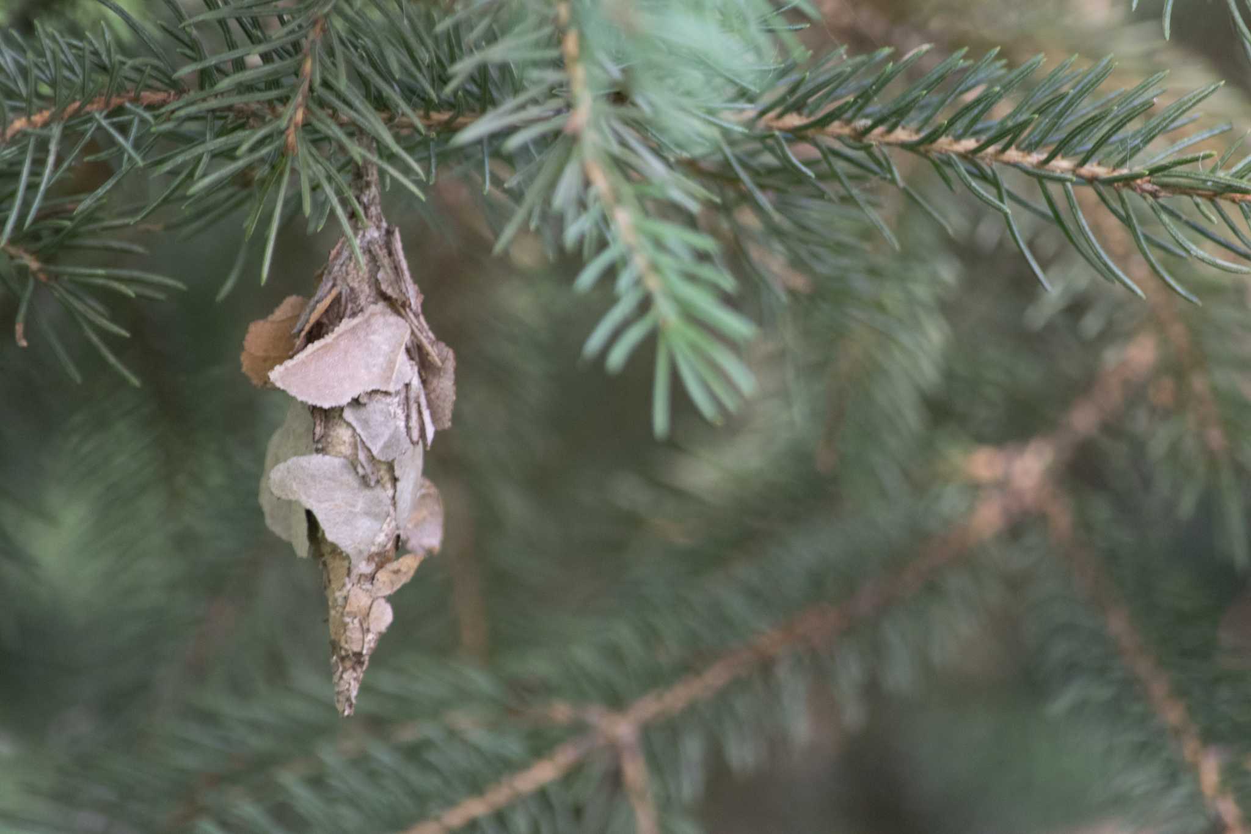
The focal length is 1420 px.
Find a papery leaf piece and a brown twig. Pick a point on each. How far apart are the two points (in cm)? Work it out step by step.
Papery leaf piece: at (277, 455), depth ≈ 15.6 cm
Brown twig: at (304, 84), depth ≈ 15.2 cm
Difference in the image plane ≈ 4.0 cm
Depth difference = 15.6 - 15.2 = 0.4 cm
Straight-line distance = sqrt(difference in the image plane^2 + depth difference^2) = sqrt(4.0^2 + 0.4^2) = 4.0 cm
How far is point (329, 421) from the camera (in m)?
0.15
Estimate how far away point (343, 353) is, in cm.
14.9
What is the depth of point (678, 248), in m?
0.13
